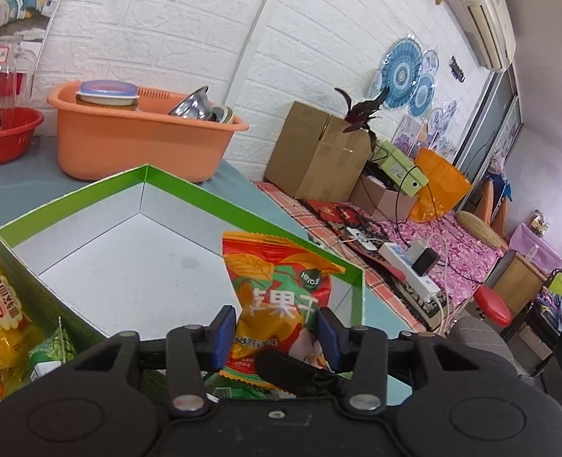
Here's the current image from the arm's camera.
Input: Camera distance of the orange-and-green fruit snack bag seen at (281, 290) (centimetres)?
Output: 14.2
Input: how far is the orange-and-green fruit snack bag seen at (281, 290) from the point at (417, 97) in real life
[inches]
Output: 51.7
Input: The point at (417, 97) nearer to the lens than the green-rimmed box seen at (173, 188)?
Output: No
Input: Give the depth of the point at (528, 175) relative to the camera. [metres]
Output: 2.540
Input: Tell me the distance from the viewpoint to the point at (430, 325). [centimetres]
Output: 55.4
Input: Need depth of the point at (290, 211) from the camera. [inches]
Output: 29.1
